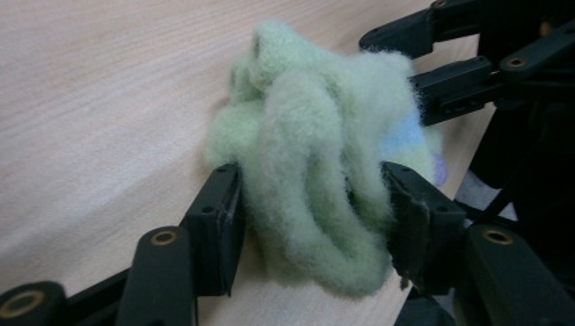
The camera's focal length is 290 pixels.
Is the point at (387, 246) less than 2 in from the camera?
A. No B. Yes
A
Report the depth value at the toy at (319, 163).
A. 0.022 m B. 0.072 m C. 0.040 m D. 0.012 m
B
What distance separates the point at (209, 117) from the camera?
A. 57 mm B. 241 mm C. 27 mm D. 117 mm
D
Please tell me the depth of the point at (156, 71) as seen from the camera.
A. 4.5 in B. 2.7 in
A
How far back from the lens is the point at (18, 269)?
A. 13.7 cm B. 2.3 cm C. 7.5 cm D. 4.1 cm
C
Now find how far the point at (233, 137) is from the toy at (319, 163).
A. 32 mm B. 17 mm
A
